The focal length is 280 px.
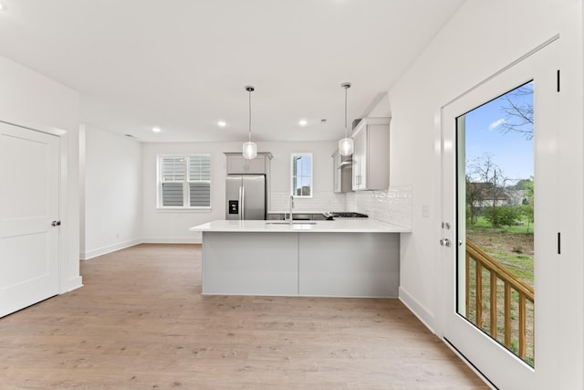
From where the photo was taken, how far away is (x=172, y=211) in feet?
23.5

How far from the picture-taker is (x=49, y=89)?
3.35 m

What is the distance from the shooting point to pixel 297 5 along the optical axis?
2.07m

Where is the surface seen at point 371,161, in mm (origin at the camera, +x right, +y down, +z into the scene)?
(1079, -456, 3785)

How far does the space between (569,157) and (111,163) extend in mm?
7092

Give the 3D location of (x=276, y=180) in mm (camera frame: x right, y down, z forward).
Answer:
(-399, -365, 7004)

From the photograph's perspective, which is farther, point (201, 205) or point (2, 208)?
point (201, 205)

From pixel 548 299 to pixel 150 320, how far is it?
10.2ft

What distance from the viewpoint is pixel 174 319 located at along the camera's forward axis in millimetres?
2795

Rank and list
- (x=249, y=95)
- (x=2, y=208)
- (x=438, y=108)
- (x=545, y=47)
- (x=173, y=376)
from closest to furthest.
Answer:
1. (x=545, y=47)
2. (x=173, y=376)
3. (x=438, y=108)
4. (x=2, y=208)
5. (x=249, y=95)

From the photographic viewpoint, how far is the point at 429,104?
103 inches

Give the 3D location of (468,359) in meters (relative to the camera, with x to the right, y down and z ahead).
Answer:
(1.28, 1.19, 2.03)

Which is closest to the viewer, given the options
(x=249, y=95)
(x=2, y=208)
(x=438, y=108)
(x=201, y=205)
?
(x=438, y=108)

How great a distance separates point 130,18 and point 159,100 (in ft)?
6.64

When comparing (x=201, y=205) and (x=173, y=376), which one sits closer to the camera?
(x=173, y=376)

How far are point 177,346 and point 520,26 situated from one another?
10.4ft

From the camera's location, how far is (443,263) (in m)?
2.34

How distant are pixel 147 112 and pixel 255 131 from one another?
6.90 ft

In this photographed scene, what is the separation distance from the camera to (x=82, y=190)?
5379 mm

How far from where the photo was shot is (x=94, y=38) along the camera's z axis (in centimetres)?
251

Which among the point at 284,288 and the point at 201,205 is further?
the point at 201,205

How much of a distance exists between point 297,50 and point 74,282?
158 inches

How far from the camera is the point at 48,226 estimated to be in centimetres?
335
